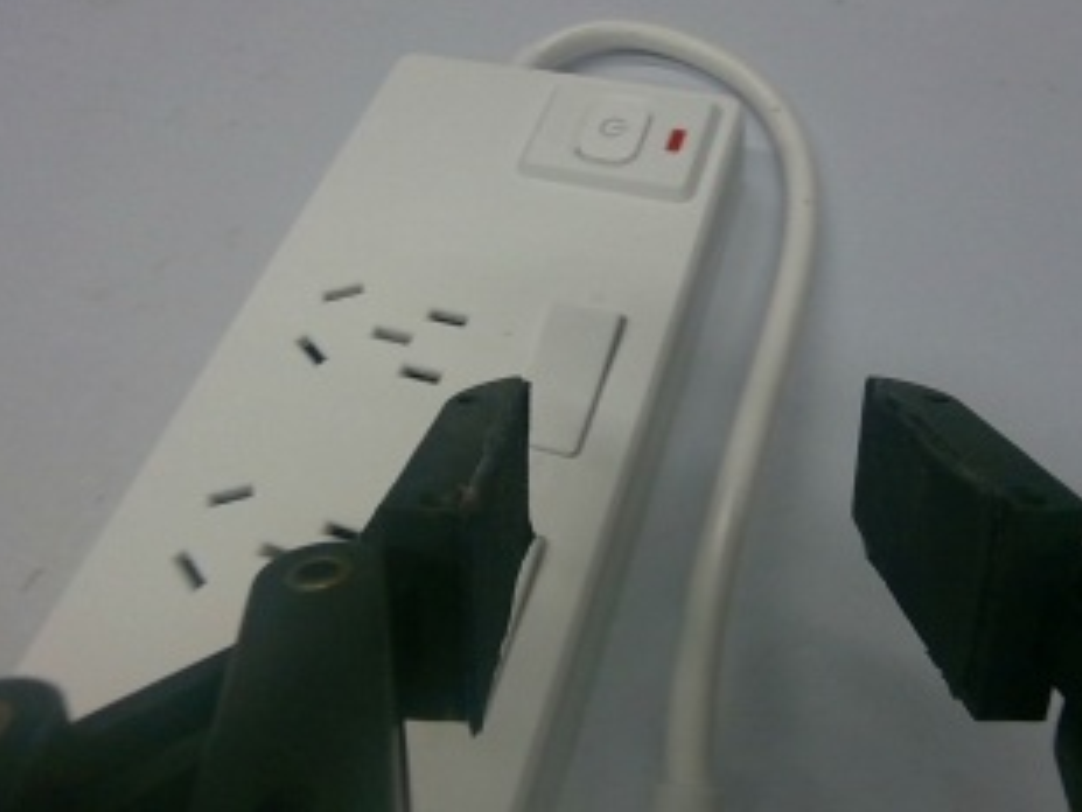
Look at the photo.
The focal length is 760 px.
With scissors working up from the picture's bottom, which of the main power button @ (614, 127) or the power strip @ (488, 257) do they reach first?
The power strip.

With image rows numbered from the top starting at zero, is the row number of the power strip @ (488, 257) larger than that of the main power button @ (614, 127)?
Yes.

